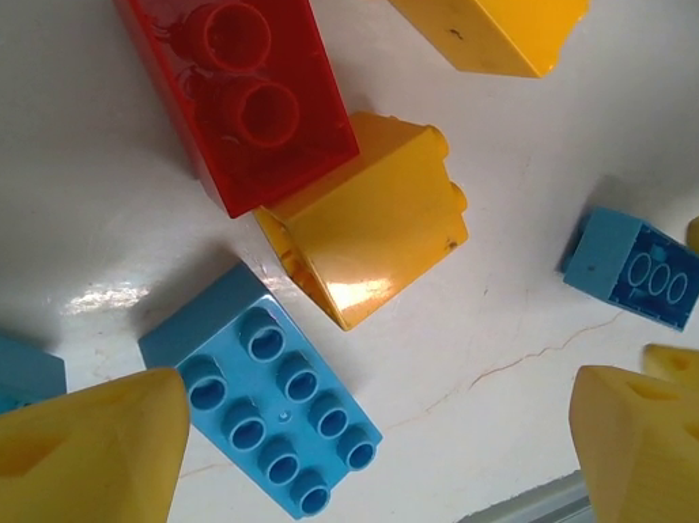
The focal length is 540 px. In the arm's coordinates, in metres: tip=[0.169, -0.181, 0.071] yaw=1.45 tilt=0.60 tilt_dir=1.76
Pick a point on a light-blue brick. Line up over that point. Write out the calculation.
Light-blue brick: at (267, 408)
Where the gripper would land: (288, 309)
Offset right in the image ≈ -0.007 m
Offset up in the image ≈ -0.025 m
Image right, in the arm's axes = (cos(yaw), sin(yaw)) = (cos(1.45), sin(1.45)) = (0.121, 0.993)
Image up, in the arm's axes = (-sin(yaw), cos(yaw)) = (-0.993, 0.121)
Move = offset right × image right + offset up × image up = -0.007 × (0.121, 0.993) + (-0.025) × (-0.993, 0.121) = (0.024, -0.010) m
New position = tip + move = (0.169, -0.181) + (0.024, -0.010) = (0.193, -0.191) m
Length of the move = √(0.024² + (-0.010)²) = 0.026 m
Already lined up (within 0.02 m)? 0.026 ≥ 0.02, so no
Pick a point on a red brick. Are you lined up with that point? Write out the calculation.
Red brick: at (235, 75)
Where the gripper would land: (288, 309)
Offset right in the image ≈ -0.008 m
Offset up in the image ≈ 0.053 m
Image right, in the arm's axes = (cos(yaw), sin(yaw)) = (cos(1.45), sin(1.45)) = (0.121, 0.993)
Image up, in the arm's axes = (-sin(yaw), cos(yaw)) = (-0.993, 0.121)
Move = offset right × image right + offset up × image up = -0.008 × (0.121, 0.993) + 0.053 × (-0.993, 0.121) = (-0.054, -0.002) m
New position = tip + move = (0.169, -0.181) + (-0.054, -0.002) = (0.115, -0.183) m
Length of the move = √((-0.054)² + (-0.002)²) = 0.054 m
Lined up (within 0.02 m)? 0.054 ≥ 0.02, so no
